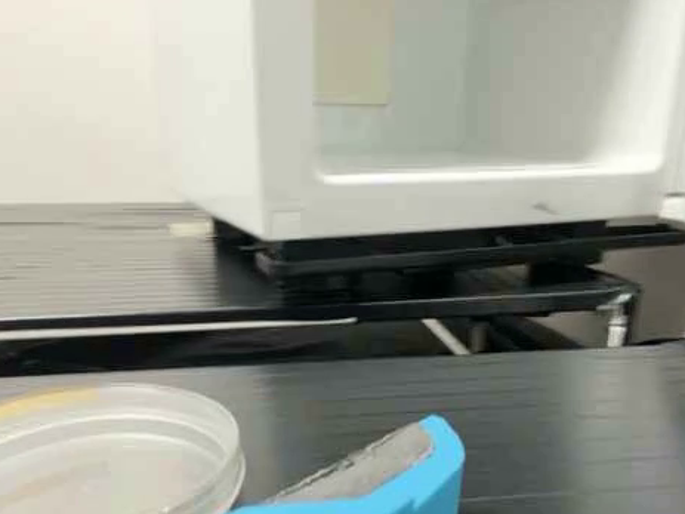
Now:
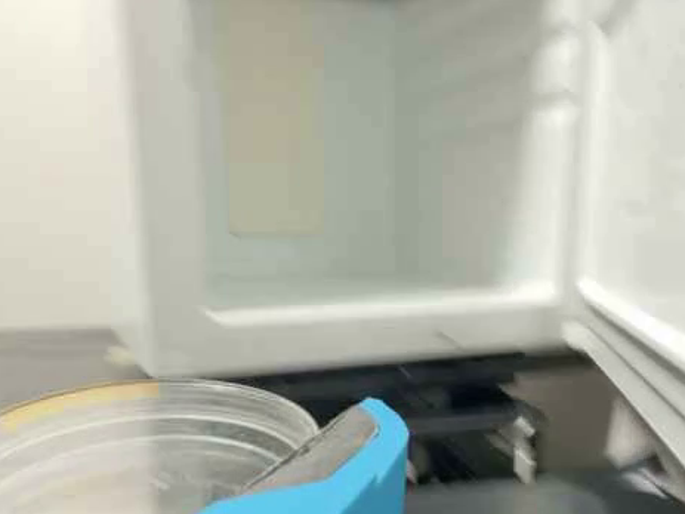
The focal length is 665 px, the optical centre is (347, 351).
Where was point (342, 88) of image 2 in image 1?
out of view
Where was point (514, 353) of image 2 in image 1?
[612, 226]
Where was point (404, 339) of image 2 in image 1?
[508, 208]
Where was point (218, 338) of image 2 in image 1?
[326, 201]
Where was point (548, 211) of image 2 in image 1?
[659, 74]
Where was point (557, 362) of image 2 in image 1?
[654, 236]
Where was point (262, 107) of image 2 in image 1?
out of view
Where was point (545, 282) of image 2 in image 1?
[650, 152]
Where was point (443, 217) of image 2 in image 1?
[526, 83]
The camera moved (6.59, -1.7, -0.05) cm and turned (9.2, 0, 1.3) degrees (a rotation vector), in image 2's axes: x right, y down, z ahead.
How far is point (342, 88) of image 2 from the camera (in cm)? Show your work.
Match in image 1: out of view, so can't triangulate
Estimated depth: about 66.4 cm
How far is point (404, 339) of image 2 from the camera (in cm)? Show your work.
Match in image 1: (508, 208)
Lens distortion: small
With the camera's turn undone = (508, 208) rotated by (-9.2, 0, -1.3) degrees = (503, 313)
Shift in x = 503 - 404 = 99 px
Pixels from centre = 503 - 347 = 156 px
Depth = (focal length * move right - pixels from centre * move ahead) / shift = (665 * 6.59 - 156 * (-0.05)) / 99 = (4382.35 - (-7.8)) / 99 = 4390.15 / 99 = 44.3 cm
